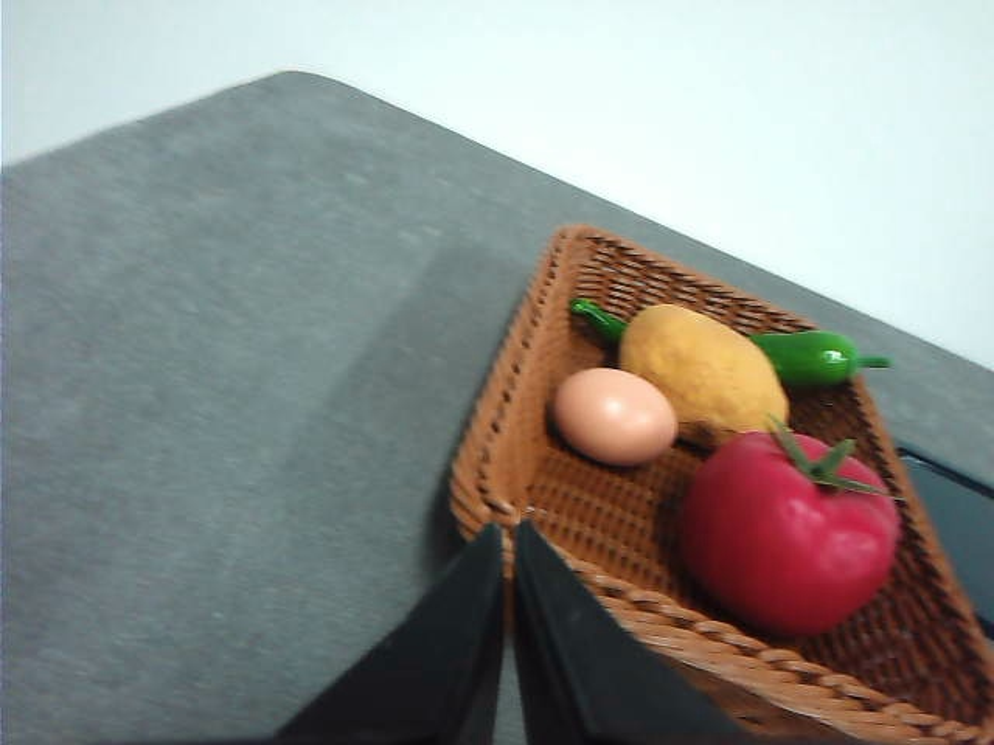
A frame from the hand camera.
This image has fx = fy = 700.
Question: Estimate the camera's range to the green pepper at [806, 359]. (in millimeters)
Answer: It's about 392 mm away.

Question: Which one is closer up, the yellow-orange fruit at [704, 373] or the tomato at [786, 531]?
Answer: The tomato, I think.

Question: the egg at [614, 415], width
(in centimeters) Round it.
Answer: Somewhere near 6 cm.

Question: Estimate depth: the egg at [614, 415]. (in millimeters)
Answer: Maybe 311 mm.

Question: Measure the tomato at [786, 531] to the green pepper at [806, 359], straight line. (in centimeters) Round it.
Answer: Estimated: 17 cm.

